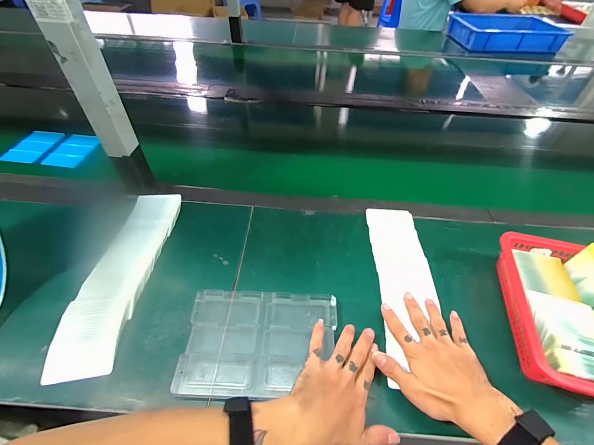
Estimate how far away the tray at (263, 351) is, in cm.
38.8
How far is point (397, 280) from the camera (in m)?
0.457
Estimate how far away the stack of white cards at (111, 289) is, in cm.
45.0
